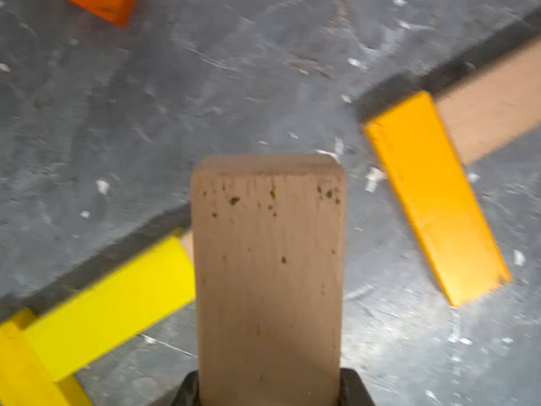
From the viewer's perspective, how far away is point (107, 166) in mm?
185

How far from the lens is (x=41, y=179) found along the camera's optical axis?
0.613ft

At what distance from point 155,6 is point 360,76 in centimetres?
9.7

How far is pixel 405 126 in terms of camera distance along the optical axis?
16.2 cm

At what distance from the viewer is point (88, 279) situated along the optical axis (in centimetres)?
19.7

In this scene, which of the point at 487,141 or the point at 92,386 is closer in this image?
the point at 487,141

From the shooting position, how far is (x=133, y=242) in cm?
19.2

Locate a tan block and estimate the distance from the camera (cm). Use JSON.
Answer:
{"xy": [268, 279], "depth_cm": 7.4}

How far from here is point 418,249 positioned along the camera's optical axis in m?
0.189

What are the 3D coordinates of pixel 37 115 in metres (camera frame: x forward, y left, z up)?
(0.181, 0.110, 0.039)

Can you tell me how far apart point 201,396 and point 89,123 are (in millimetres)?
142

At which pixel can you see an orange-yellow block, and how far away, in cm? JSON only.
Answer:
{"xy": [436, 198], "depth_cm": 16.9}

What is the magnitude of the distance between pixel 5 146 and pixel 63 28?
0.198 feet

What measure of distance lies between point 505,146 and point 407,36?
0.216 feet

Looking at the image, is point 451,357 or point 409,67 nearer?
point 409,67

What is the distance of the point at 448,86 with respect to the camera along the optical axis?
0.172m

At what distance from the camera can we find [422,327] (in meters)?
0.198

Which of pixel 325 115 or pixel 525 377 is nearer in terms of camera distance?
pixel 325 115

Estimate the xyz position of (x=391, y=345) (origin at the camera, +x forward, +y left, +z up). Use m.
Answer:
(0.200, -0.061, -0.067)
